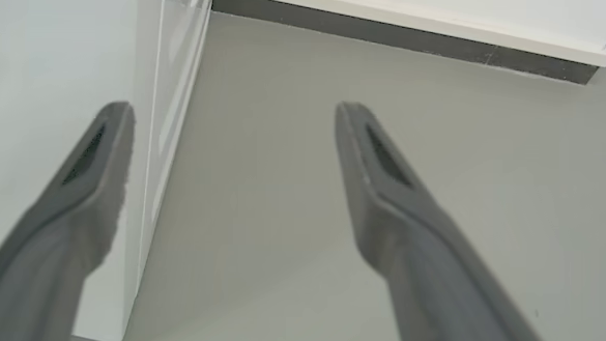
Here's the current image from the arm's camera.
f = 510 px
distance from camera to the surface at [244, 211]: 24 inches.
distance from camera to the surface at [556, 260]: 27 inches.
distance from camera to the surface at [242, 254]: 23 inches.
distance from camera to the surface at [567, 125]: 35 inches.
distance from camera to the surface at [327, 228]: 25 inches.
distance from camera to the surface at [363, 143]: 4 inches.
